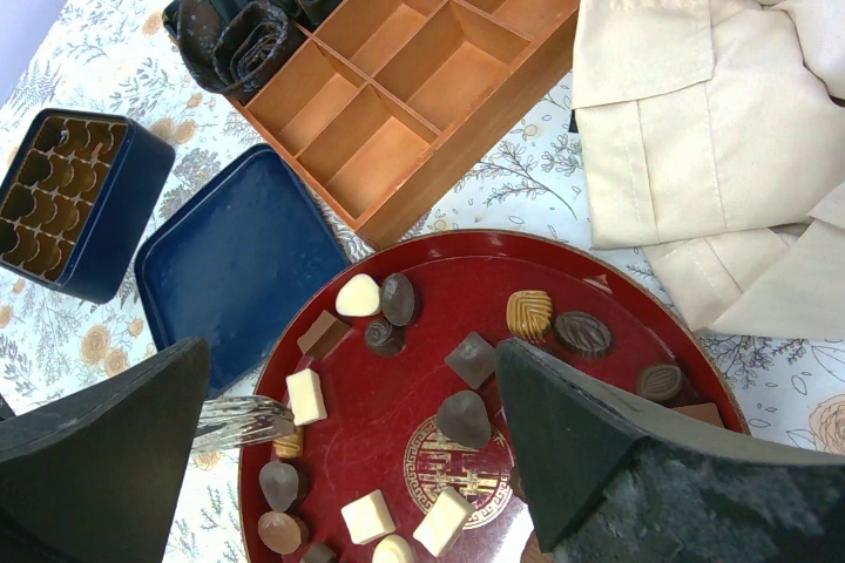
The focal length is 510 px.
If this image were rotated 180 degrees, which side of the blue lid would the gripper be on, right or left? left
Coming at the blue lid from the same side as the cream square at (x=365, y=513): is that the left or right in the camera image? right
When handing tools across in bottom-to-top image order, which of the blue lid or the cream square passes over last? the blue lid
